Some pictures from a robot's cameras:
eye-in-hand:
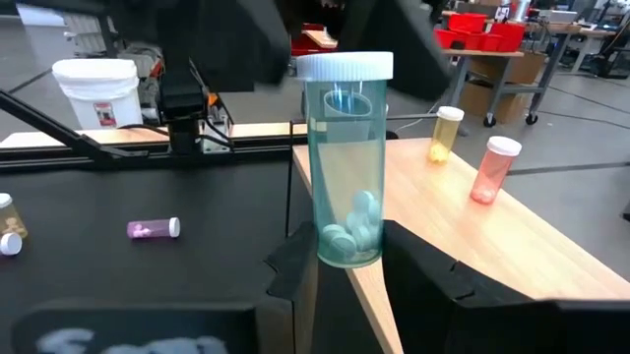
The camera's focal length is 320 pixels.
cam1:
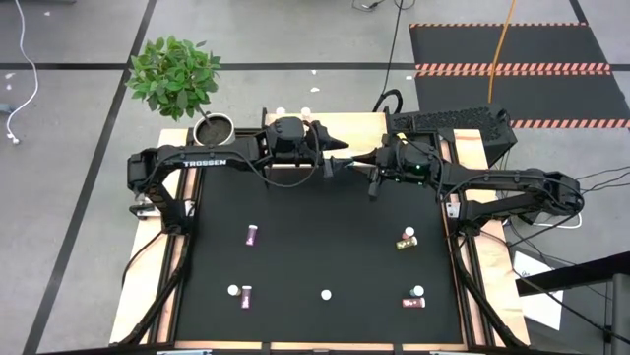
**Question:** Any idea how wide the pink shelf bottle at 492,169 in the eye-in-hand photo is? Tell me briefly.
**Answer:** 0.9 in

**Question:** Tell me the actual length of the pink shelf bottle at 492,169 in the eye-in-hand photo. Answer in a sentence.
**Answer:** I make the pink shelf bottle at 492,169 in the eye-in-hand photo about 2.5 in.

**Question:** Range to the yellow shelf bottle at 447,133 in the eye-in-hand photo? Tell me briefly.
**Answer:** Estimated at 13.8 in.

